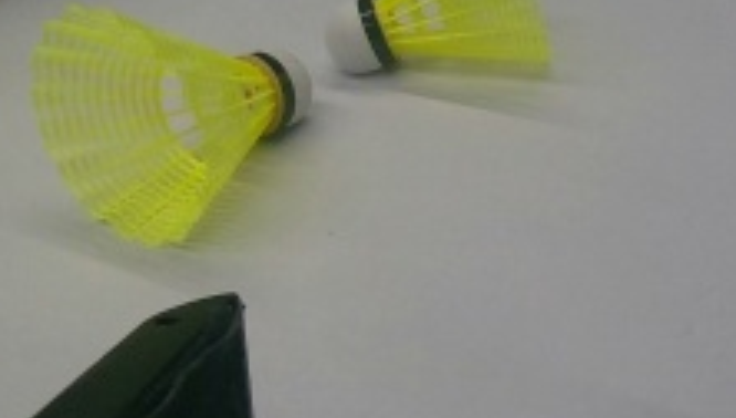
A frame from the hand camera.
Input: Say which is nearer to the lens: point (137, 137) or point (406, 313).
1) point (137, 137)
2) point (406, 313)
Output: 2)
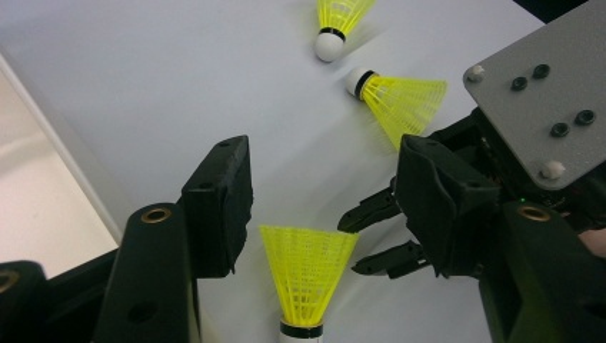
Input: Say which is nearer to the lens: point (543, 229) or point (396, 49).
1) point (543, 229)
2) point (396, 49)
Output: 1)
